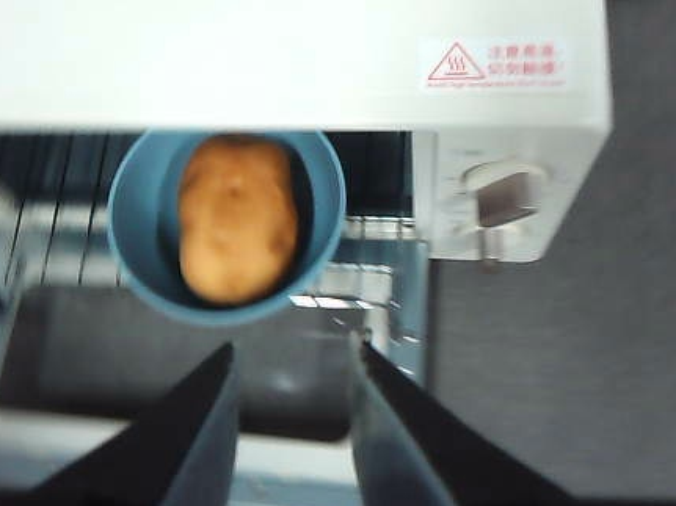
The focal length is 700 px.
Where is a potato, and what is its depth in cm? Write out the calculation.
Location: (239, 216)
Opposite edges: (179, 221), (298, 221)
Apparent span = 298 - 179 = 119 px
True span ~ 5.9 cm
Depth = focal length * true span / apparent span = 700 * 5.9 / 119 = 34.7 cm
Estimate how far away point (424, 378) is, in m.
0.43
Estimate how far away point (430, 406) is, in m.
0.10
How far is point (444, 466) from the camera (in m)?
0.09
